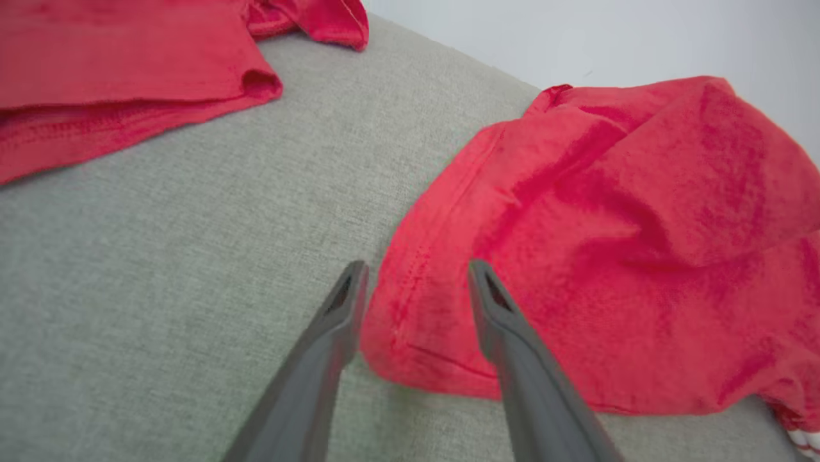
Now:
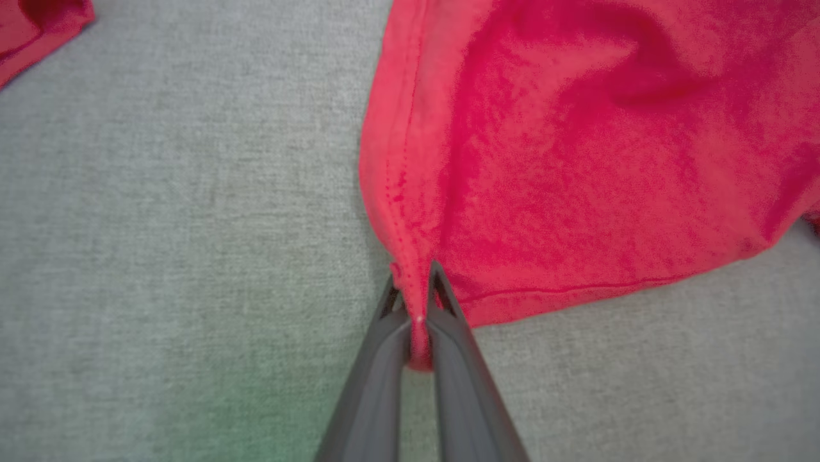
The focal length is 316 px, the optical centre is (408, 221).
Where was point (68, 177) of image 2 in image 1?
[234, 193]
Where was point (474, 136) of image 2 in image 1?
[513, 257]
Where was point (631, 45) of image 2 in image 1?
[636, 227]
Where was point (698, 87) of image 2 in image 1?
[686, 273]
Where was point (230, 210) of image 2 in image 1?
[331, 253]
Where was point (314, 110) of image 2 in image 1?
[404, 205]
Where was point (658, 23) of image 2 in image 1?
[659, 219]
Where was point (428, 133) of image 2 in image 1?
[478, 246]
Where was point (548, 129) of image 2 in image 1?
[565, 268]
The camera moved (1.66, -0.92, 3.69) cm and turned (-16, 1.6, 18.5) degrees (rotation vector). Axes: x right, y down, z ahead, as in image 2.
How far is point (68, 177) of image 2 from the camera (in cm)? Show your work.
In image 1: (234, 193)
Lens distortion: too large to triangulate
Depth ≈ 8.6 cm
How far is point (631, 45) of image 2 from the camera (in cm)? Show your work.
In image 1: (636, 227)
Lens distortion: too large to triangulate
Depth ≈ 12.4 cm
